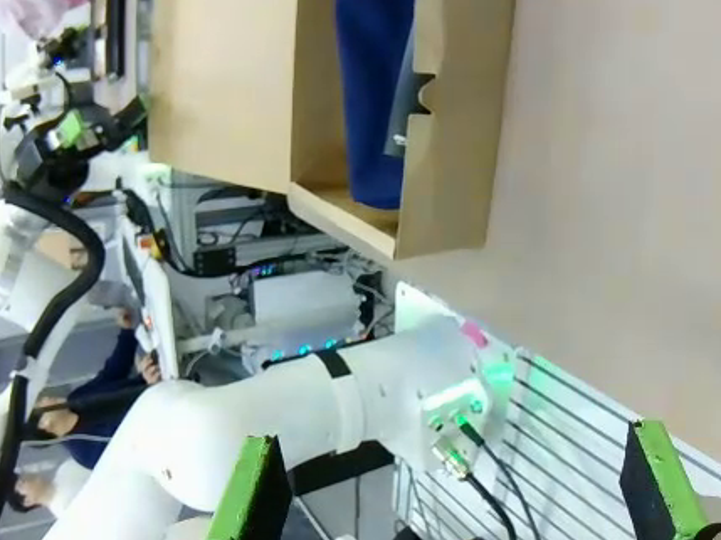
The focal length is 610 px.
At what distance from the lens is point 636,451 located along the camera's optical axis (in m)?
0.117

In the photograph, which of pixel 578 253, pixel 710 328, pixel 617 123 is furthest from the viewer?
pixel 578 253

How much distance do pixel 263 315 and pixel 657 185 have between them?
2.270m

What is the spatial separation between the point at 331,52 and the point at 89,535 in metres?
0.526

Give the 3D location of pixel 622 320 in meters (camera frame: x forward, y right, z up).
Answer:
(0.367, 0.168, -0.032)

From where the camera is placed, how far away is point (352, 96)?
0.471 metres

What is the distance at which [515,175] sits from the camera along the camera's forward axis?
1.423 ft

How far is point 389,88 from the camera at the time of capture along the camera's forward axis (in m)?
0.460

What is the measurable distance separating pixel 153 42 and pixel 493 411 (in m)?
0.579

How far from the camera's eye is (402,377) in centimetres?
68.0

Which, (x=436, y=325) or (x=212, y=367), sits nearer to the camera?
(x=436, y=325)

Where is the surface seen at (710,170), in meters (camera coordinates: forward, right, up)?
(0.297, 0.192, 0.057)

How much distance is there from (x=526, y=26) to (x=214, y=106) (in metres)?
0.336

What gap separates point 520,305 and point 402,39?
22.4 centimetres

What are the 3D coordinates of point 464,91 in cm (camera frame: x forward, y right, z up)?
(40.8, 7.1, 12.4)

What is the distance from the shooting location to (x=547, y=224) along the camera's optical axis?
415mm

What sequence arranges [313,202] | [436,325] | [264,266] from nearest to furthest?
1. [313,202]
2. [436,325]
3. [264,266]

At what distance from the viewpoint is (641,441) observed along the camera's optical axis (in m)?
0.115

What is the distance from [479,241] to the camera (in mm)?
472

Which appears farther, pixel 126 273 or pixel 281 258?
pixel 126 273

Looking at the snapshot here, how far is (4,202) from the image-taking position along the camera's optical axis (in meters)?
0.669

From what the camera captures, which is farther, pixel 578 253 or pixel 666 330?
pixel 578 253

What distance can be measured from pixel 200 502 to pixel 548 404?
376mm
